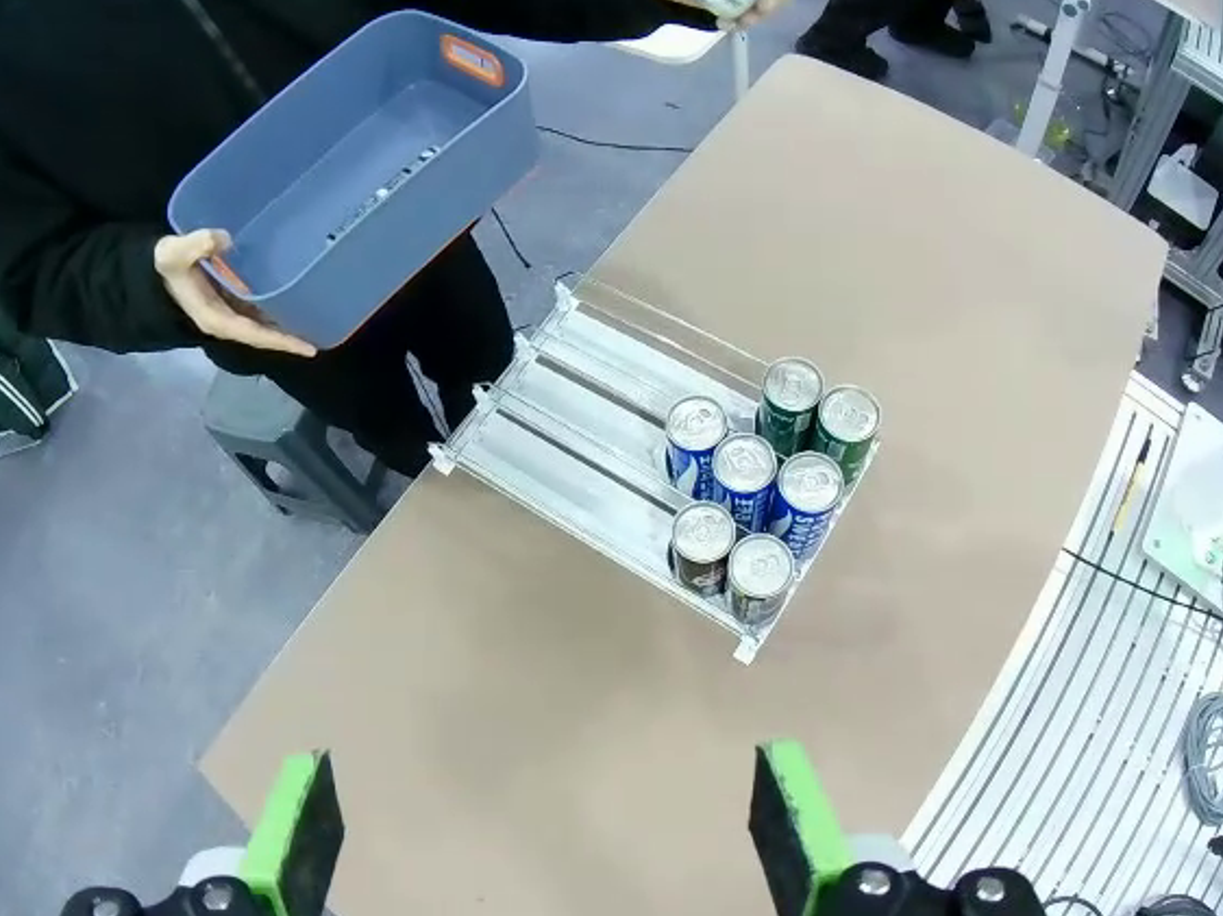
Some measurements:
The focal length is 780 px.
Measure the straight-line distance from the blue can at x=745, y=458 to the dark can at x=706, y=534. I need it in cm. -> 6.8
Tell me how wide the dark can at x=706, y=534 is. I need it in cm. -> 4.7
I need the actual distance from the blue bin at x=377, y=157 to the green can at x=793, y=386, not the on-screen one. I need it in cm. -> 42.3
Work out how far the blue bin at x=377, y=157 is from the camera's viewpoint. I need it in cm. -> 65.4
